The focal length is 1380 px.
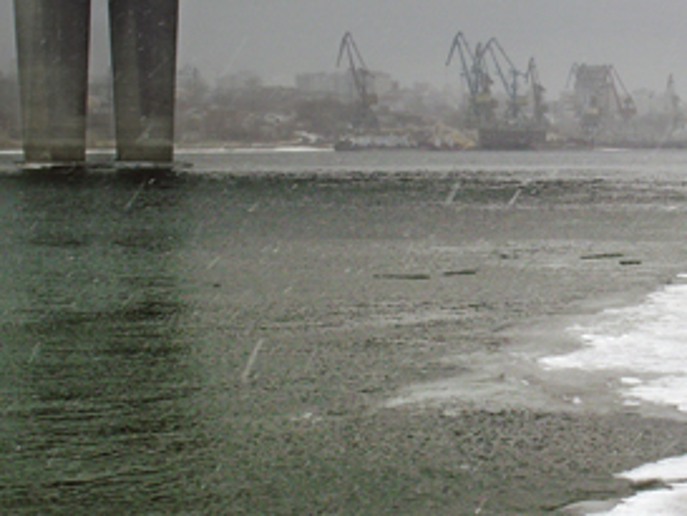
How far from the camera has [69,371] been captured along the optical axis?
49.9ft

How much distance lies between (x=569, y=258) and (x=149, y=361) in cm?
1394

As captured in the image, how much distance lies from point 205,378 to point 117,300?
8.31 m

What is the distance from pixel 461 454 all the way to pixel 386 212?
38890 millimetres

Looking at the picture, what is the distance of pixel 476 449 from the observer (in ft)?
33.3

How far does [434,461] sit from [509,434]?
987 mm

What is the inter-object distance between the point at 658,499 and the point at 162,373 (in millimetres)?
7624

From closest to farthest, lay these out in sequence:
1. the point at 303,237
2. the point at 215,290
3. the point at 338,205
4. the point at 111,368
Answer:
the point at 111,368 → the point at 215,290 → the point at 303,237 → the point at 338,205

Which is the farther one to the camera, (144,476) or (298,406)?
(298,406)

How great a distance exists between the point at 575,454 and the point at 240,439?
2.79 m

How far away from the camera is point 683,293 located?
19.2 metres

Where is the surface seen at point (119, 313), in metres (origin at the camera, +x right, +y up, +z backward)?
(-3.16, -0.79, -20.62)

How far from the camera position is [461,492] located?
891 centimetres

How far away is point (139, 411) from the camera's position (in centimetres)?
1262

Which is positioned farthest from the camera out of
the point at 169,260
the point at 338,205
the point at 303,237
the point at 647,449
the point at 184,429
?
the point at 338,205

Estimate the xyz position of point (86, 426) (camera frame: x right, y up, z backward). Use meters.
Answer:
(-2.09, -1.39, -11.97)

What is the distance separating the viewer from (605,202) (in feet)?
184

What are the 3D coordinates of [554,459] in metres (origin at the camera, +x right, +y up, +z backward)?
(1.48, -1.42, -9.68)

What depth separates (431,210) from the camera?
5108 centimetres

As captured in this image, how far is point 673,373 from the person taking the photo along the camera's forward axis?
12596 mm

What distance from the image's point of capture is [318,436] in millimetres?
11006

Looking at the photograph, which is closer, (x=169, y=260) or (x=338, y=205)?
(x=169, y=260)
